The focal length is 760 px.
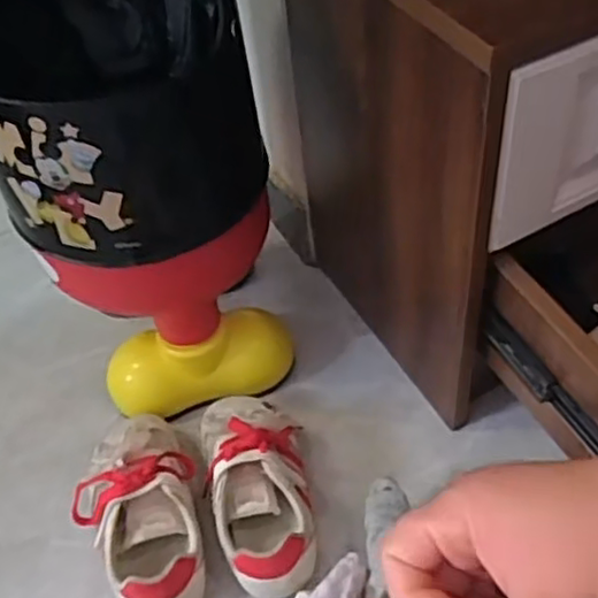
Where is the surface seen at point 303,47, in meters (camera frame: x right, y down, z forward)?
(0.007, -0.245, 0.734)

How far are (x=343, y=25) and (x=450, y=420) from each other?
39.9 centimetres

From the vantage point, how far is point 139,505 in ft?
2.32

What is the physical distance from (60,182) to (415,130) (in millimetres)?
278

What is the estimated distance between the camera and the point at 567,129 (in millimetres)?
543

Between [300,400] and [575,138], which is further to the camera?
[300,400]

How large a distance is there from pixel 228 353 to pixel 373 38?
37.1 centimetres

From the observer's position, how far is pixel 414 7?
50.3 cm

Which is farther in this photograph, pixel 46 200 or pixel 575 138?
pixel 46 200

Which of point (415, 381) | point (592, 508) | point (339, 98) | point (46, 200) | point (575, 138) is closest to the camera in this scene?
point (592, 508)

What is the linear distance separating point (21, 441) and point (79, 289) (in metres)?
0.21

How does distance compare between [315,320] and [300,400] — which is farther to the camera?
[315,320]

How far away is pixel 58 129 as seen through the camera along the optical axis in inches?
22.39

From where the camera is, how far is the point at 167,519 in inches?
27.31

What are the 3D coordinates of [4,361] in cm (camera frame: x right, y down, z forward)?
(-32.7, 6.9, 91.5)

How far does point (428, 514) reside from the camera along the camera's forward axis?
0.29 metres

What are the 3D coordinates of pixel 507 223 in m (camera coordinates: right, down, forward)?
(0.166, -0.060, 0.581)

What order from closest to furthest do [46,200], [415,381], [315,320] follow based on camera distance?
[46,200], [415,381], [315,320]

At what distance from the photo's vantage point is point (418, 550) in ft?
0.97

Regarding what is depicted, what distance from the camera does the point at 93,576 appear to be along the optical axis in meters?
0.72

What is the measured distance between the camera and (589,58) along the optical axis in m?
0.49

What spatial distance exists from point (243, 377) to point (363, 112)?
0.31m

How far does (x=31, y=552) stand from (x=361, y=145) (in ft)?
1.59
